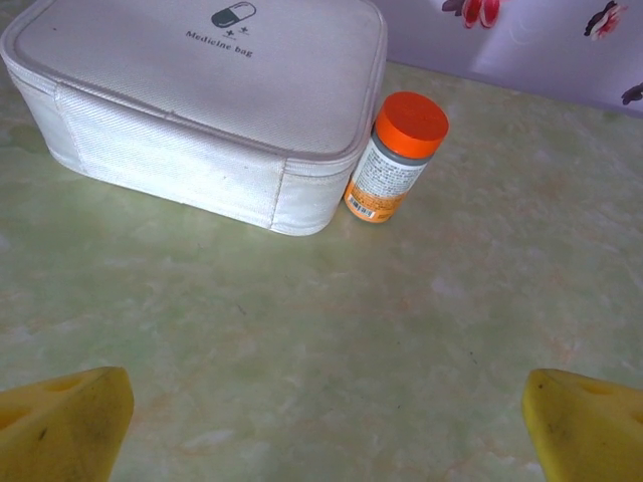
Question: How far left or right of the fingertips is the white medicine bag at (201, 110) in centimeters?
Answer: Roughly 8.6 cm left.

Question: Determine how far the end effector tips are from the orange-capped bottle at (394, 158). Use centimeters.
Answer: Something like 22.2 cm.

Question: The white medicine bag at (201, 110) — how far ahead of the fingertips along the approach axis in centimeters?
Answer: 20.5 cm from the fingertips.

